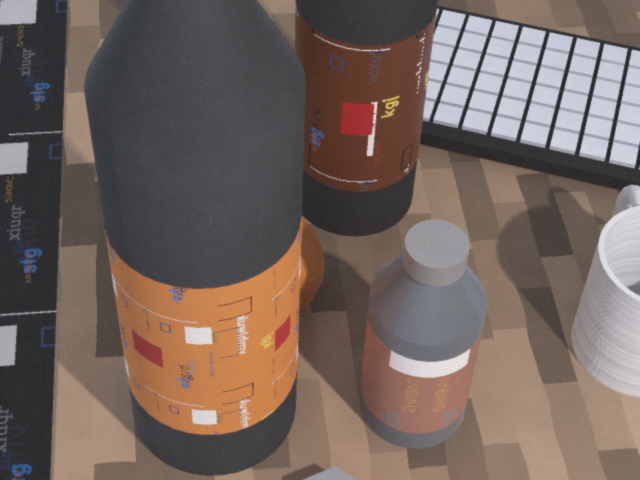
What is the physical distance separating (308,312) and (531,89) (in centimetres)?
23.3

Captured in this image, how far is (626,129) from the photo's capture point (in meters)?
0.794

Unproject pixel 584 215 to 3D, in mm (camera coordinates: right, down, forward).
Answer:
(164, -15, 767)

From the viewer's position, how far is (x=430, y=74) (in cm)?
82.3

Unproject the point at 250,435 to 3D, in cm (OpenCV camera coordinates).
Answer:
(-3.5, 9.8, 61.9)

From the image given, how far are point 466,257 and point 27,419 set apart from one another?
1124 mm

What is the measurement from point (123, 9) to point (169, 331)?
0.152m

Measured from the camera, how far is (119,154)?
0.474 meters

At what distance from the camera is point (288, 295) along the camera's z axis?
1.844 ft

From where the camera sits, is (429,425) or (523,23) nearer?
(429,425)

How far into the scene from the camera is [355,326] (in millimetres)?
705

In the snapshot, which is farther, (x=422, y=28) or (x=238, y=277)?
(x=422, y=28)

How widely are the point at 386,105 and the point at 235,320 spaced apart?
183 millimetres

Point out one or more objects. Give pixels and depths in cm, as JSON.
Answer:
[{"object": "mug", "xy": [612, 303], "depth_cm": 64.1}]

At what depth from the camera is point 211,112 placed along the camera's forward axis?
0.457 metres

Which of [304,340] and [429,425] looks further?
[304,340]

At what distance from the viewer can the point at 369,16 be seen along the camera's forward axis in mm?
622

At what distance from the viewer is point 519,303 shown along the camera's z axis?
0.719 meters
